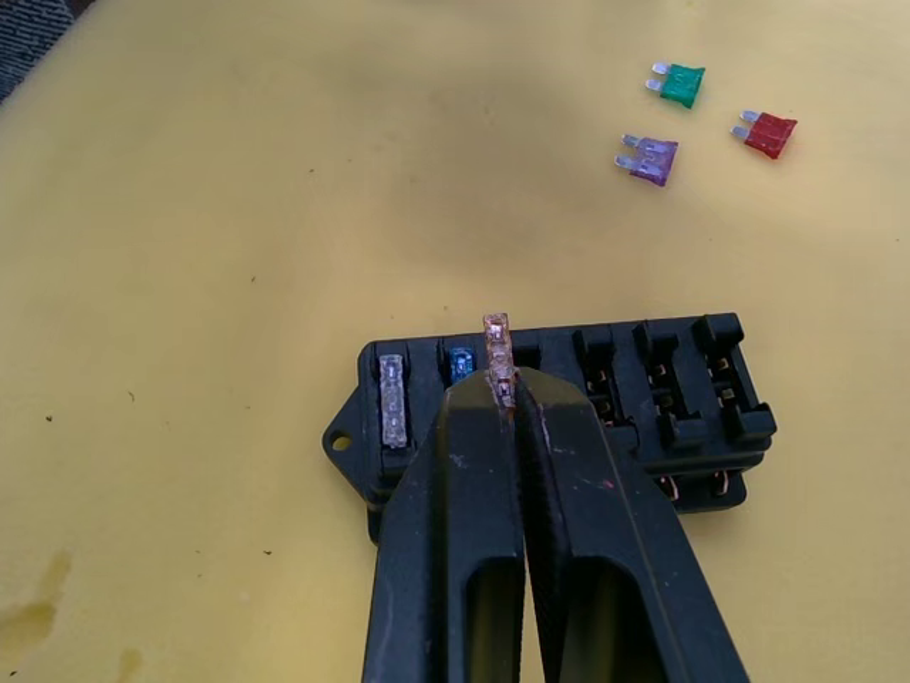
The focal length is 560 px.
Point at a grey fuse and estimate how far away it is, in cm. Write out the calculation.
Location: (393, 401)
Opposite edges: (390, 354), (395, 447)
Span in the image = sqrt((395 - 390)^2 + (447 - 354)^2) = 93 px
Real span: about 2.2 cm
Depth = focal length * real span / span in the image = 560 * 2.2 / 93 = 13.2 cm
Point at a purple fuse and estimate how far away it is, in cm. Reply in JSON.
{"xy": [647, 158], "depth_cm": 18.9}
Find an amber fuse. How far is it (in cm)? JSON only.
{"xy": [496, 346], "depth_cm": 10.5}
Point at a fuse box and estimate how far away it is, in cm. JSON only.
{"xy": [626, 387], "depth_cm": 13.4}
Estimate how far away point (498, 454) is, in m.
0.069
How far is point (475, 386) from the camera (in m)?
0.085
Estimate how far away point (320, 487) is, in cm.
13.7
